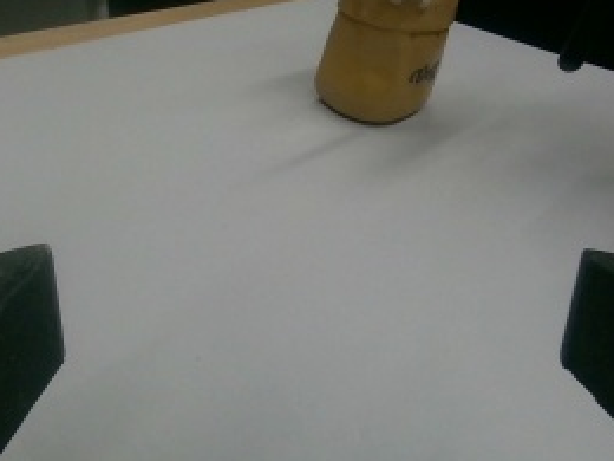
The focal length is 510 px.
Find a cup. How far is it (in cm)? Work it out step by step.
Pixel: (379, 65)
Edges: (332, 29), (440, 61)
Size in the image = √((440 - 332)² + (61 - 29)²) = 113 px
Physical size ≈ 7.1 cm
Depth = focal length · physical size / size in the image = 510 · 7.1 / 113 = 32.0 cm
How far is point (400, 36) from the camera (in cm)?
29.7
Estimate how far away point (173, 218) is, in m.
0.239
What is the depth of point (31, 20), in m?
1.572
